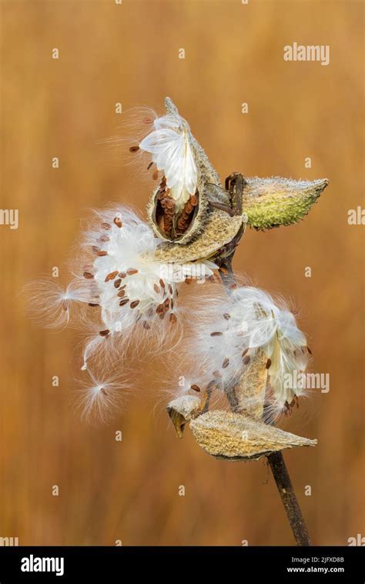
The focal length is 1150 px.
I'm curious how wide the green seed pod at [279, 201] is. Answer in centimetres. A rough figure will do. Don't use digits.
Four centimetres
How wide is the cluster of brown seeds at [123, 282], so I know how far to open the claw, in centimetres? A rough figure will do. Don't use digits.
Seven centimetres
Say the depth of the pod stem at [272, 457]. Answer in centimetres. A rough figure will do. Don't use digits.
Ninety-three centimetres
